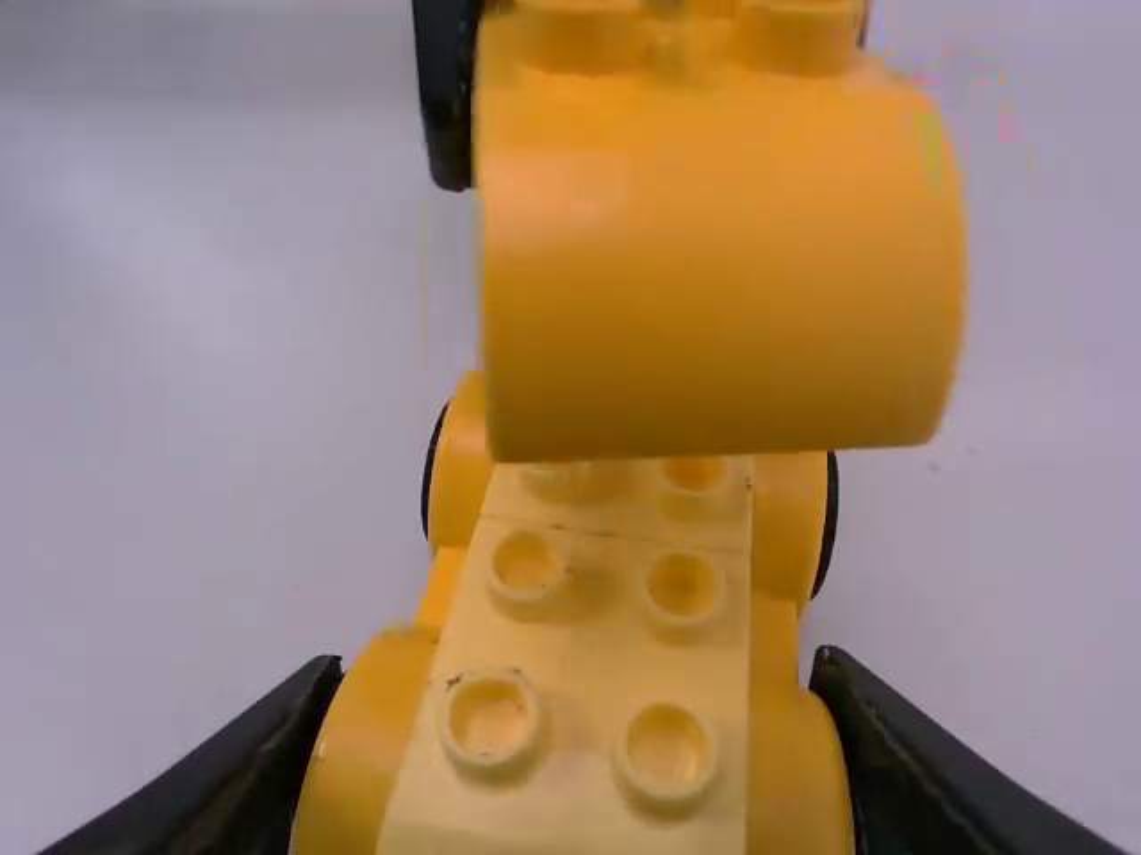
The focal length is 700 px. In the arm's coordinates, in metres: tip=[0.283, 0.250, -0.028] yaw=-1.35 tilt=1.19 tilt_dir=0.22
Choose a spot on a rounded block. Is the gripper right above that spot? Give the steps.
Rounded block: pixel (714, 268)
Where the gripper would land: (577, 691)
Offset right in the image ≈ 0.008 m
Offset up in the image ≈ 0.001 m
Image right, in the arm's axes = (cos(yaw), sin(yaw)) = (cos(-1.35), sin(-1.35)) = (0.219, -0.976)
Image up, in the arm's axes = (-sin(yaw), cos(yaw)) = (0.976, 0.219)
Move = offset right × image right + offset up × image up = 0.008 × (0.219, -0.976) + 0.001 × (0.976, 0.219) = (0.003, -0.008) m
Target = tip + move = (0.283, 0.250) + (0.003, -0.008) = (0.286, 0.242) m
Length of the move = √(0.003² + (-0.008)²) = 0.009 m
Lined up (within 0.02 m)? 0.009 < 0.02, so yes
